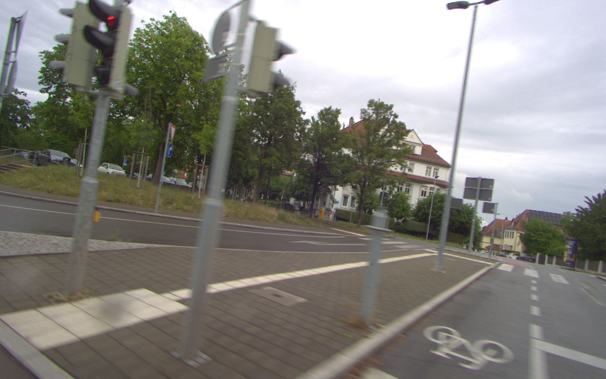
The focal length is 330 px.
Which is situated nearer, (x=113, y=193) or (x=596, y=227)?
(x=113, y=193)

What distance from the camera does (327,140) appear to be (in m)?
26.1

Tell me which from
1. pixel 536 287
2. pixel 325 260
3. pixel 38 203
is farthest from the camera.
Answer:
pixel 38 203

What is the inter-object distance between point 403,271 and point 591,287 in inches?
378

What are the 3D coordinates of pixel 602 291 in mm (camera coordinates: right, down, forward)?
(10921, 3575, 11822)

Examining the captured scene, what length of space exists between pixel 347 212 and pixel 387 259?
34.2 meters

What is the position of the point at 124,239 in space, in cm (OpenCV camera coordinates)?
(-418, 113, 778)

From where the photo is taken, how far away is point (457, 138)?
1008 cm

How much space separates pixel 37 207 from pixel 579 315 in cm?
1560

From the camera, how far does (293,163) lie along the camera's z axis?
68.4 feet

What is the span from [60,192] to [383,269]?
15.7m

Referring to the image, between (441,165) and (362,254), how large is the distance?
149ft

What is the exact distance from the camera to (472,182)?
66.4 ft

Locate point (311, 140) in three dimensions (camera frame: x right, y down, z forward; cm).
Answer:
(60, -345, 2430)

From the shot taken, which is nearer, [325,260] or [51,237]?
[51,237]

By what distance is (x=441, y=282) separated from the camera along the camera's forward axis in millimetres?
7897

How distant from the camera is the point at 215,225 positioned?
2.77m

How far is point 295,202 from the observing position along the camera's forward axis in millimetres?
50457

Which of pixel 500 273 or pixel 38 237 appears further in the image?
pixel 500 273

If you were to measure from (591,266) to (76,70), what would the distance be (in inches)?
2256

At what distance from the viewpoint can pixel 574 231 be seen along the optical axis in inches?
1697

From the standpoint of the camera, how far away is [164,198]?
16547mm

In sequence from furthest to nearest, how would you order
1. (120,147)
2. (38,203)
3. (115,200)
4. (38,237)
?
1. (120,147)
2. (115,200)
3. (38,203)
4. (38,237)
